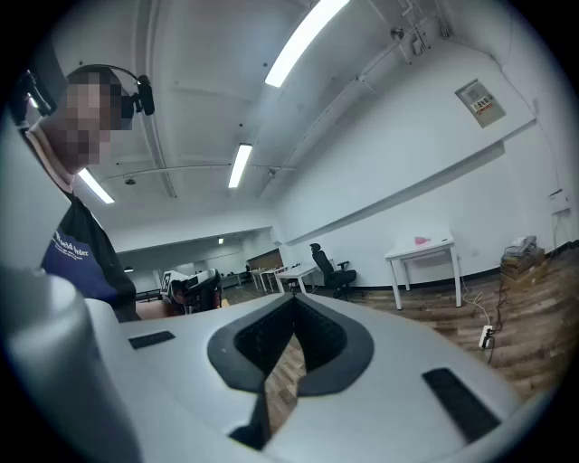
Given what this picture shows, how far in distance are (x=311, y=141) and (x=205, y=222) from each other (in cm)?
304.6

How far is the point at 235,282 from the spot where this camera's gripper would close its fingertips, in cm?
565.1

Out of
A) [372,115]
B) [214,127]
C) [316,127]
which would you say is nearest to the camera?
[372,115]

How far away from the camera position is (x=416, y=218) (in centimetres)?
139.7

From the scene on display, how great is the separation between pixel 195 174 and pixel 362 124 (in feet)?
10.564

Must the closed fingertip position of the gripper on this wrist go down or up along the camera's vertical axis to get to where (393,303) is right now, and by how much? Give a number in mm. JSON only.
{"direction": "down", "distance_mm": 947}

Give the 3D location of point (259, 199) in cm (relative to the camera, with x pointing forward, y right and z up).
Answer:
(393.9, -103.1, 88.4)

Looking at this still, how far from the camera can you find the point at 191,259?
13.759 feet

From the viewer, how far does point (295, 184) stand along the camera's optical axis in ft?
10.037

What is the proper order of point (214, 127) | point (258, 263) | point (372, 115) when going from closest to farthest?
point (372, 115), point (214, 127), point (258, 263)

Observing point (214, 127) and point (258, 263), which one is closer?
point (214, 127)

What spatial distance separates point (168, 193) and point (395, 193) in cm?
448.6

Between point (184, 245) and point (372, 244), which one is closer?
point (372, 244)

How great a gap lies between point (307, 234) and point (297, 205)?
70.9 centimetres

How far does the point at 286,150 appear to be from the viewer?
2.563 m

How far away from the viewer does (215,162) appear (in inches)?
92.15

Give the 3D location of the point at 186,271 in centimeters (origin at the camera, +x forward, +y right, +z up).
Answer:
(400.9, -381.2, -152.6)

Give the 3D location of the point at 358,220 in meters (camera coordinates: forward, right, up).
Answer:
(2.104, 1.061, 0.144)

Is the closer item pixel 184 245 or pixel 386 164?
pixel 386 164

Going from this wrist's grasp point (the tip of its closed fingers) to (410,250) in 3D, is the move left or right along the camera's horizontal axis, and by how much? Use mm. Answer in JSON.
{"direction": "right", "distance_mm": 1189}

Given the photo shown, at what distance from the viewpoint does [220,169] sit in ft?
8.471

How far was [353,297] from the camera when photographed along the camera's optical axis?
6.727 feet

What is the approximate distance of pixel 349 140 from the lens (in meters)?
1.805

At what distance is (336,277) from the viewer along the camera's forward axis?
205.0cm

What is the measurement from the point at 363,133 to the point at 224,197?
3.442 meters

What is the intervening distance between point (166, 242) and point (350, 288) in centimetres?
415.0

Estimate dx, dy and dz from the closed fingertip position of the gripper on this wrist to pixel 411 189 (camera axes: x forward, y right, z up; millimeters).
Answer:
(1289, 1514, 562)
